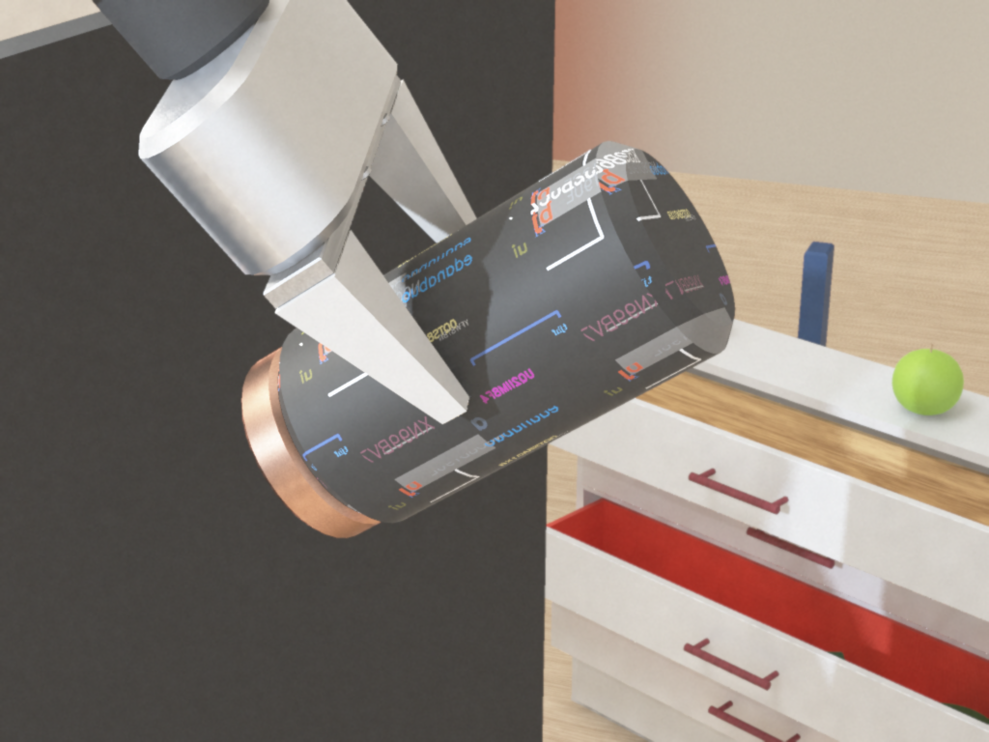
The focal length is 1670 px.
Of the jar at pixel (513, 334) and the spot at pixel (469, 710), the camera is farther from the spot at pixel (469, 710).
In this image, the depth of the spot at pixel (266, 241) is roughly 43.3 cm.
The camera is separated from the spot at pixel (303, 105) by 44.2 cm.
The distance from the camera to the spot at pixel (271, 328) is 82.4 cm.
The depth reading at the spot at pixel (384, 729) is 104.5 cm.
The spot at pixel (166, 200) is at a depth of 71.4 cm.
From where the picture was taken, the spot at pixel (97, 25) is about 65.4 cm away.
